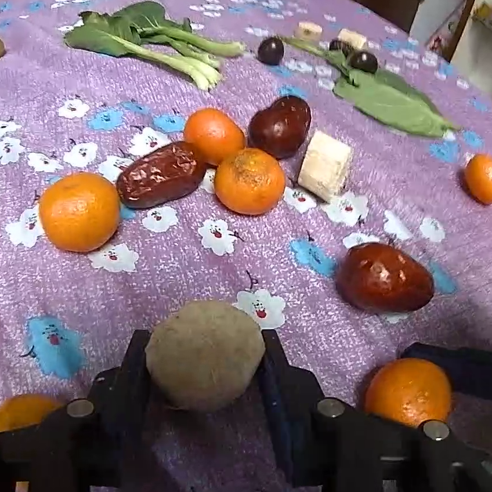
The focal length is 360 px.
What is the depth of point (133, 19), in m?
0.285
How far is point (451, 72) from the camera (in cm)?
34.7
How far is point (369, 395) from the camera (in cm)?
11.2
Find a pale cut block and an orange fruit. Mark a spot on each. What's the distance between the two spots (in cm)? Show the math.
Pale cut block: pixel (324, 170), depth ≈ 16.9 cm
Orange fruit: pixel (79, 210), depth ≈ 13.4 cm
Difference in the image plane ≈ 11.2 cm
Depth difference = 16.9 - 13.4 = 3.5 cm
Total distance = √(difference in the image plane² + depth difference²) = √(11.2² + 3.5²) = 11.7 cm
